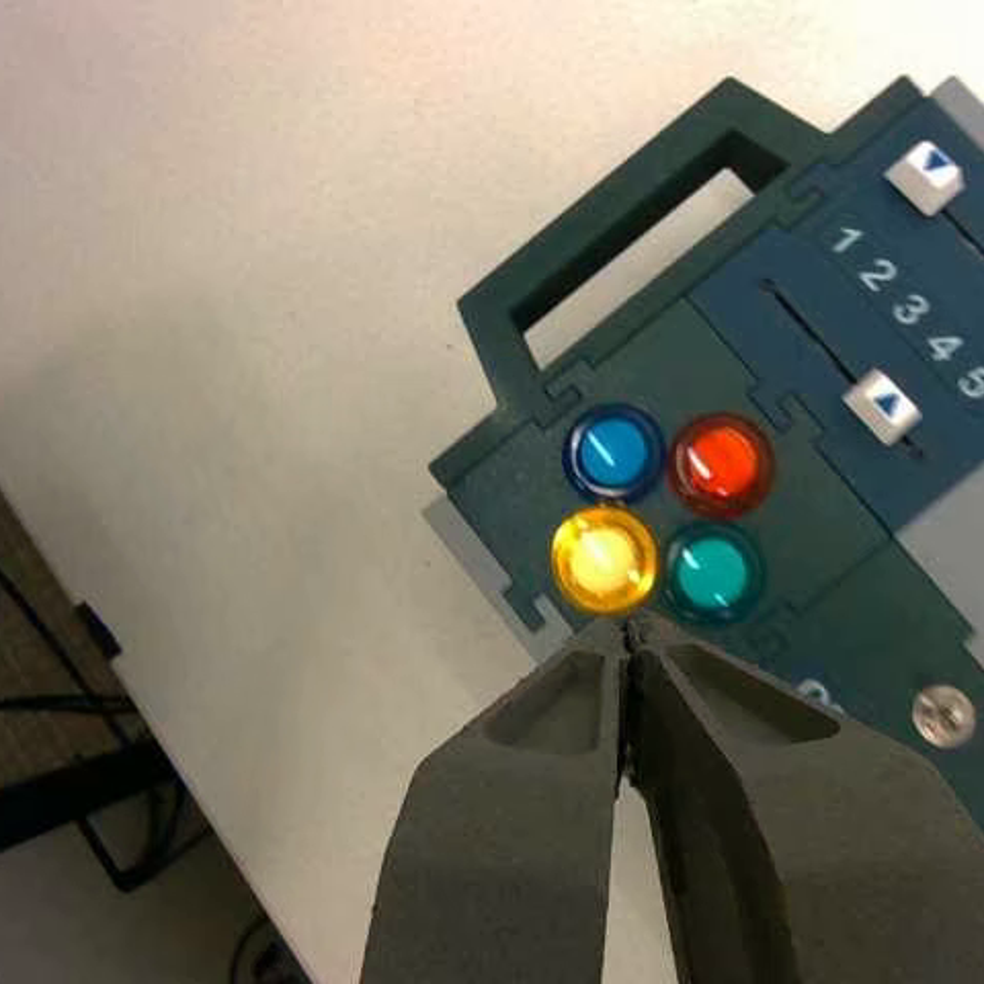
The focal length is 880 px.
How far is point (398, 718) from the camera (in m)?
0.369
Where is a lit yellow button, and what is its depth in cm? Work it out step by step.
Location: (603, 560)
Edges: (550, 560), (659, 560)
Size in pixels = 659 - 550 = 109 px
Actual size ≈ 3.4 cm
Distance = focal length · actual size / size in pixels = 880 · 3.4 / 109 = 27.4 cm
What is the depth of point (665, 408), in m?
0.279
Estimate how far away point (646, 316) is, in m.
0.282
